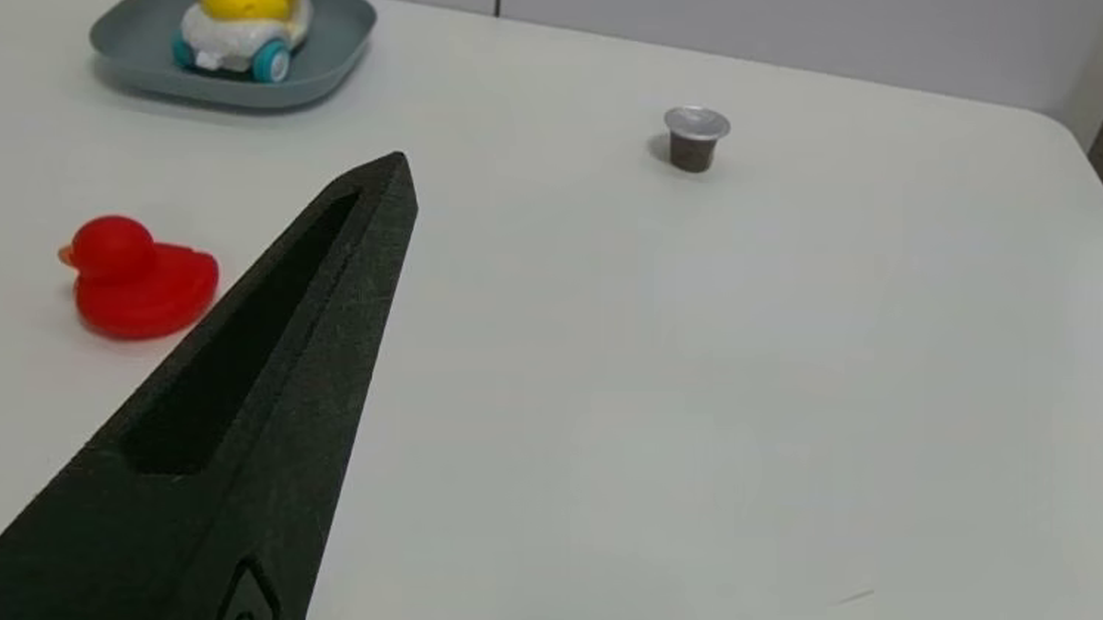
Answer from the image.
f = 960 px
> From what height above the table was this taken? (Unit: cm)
28.2cm
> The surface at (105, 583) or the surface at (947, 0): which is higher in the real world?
the surface at (105, 583)
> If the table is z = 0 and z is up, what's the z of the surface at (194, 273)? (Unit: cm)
1.9cm
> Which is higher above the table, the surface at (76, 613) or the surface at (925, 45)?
the surface at (76, 613)
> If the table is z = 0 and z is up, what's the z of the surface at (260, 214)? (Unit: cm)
0.0cm
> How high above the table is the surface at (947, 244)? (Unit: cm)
0.0cm
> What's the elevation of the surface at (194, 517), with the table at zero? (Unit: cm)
22.0cm
